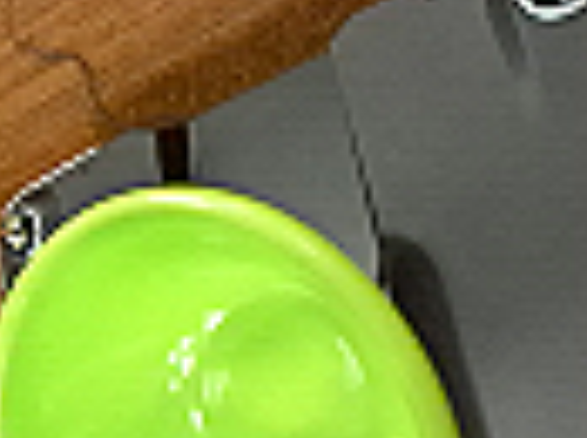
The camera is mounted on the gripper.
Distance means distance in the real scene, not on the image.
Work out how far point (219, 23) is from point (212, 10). ~20mm
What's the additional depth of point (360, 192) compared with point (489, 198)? ~85mm
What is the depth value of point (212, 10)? ~843mm
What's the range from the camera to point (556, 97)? ~406mm
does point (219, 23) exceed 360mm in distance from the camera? yep
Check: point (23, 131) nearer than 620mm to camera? nope
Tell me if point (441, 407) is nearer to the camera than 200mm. yep
